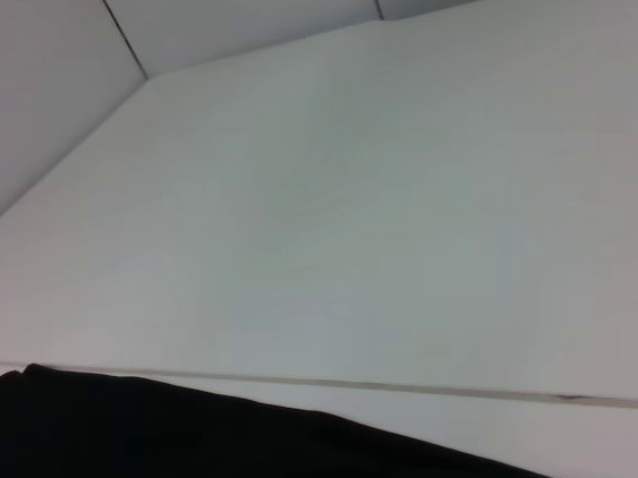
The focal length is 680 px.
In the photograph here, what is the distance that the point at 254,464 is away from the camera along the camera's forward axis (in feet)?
1.26

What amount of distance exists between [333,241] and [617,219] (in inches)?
7.95

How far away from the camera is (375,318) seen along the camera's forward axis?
0.45m

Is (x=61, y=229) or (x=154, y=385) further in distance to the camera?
(x=61, y=229)

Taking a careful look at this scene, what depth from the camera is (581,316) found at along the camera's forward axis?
15.08 inches

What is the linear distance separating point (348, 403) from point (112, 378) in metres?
0.19

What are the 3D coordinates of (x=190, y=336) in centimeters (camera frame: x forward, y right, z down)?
(50.6, -9.4, 7.2)

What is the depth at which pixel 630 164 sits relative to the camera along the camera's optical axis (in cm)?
47.4

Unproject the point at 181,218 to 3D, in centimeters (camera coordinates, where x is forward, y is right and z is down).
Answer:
(66.8, -13.4, -2.0)

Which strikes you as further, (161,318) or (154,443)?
(161,318)

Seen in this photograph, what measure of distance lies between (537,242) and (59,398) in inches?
13.86

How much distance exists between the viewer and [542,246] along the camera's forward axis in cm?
44.1

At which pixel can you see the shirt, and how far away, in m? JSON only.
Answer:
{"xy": [170, 454], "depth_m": 0.414}

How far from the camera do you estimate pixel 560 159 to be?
0.51 metres

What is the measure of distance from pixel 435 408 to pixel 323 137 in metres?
0.38

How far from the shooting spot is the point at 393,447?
35.8 centimetres

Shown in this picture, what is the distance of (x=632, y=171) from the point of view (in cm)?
46.7

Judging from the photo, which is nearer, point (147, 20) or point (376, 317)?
point (376, 317)
